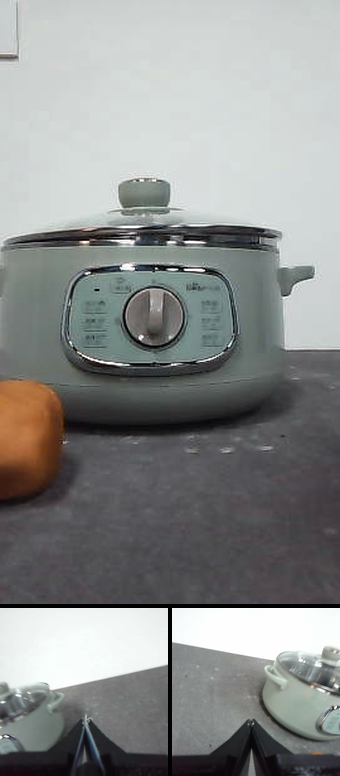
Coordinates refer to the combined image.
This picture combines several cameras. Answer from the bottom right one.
The sideways correction needed to align the end effector with the pot at (300, 706) is 11 centimeters right.
To be level with the pot at (300, 706), the gripper must still advance 19 centimeters.
